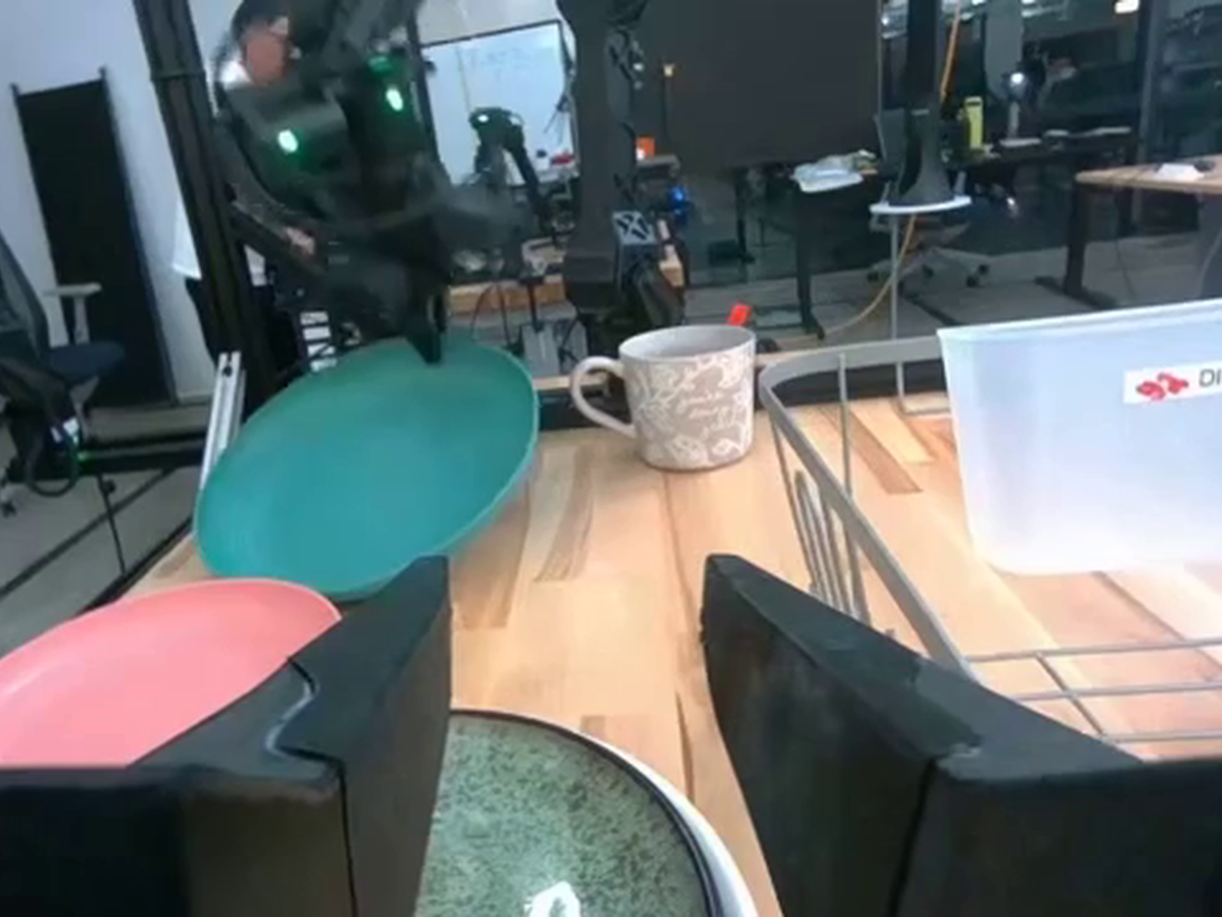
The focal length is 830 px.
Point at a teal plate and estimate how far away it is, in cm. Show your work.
Location: (375, 462)
Endpoints: (203, 552), (533, 387)
Size in pixels = √((533 − 203)² + (552 − 387)²) = 369 px
Physical size ≈ 25.4 cm
Distance = focal length × physical size ÷ size in pixels = 830 × 25.4 ÷ 369 = 57.1 cm
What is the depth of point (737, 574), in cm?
10.0
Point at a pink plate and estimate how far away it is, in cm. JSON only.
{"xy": [133, 671], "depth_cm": 45.4}
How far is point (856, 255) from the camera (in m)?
4.057
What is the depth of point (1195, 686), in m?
0.332
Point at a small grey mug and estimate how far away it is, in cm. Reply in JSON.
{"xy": [681, 368], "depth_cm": 59.9}
